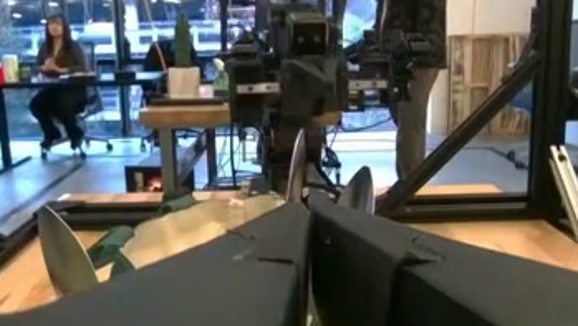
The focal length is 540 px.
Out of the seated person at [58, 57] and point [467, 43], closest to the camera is the seated person at [58, 57].
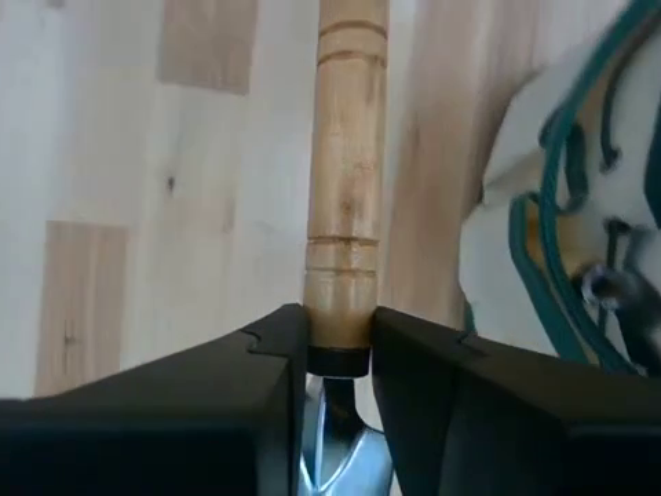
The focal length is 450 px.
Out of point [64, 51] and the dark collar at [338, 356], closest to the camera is the dark collar at [338, 356].
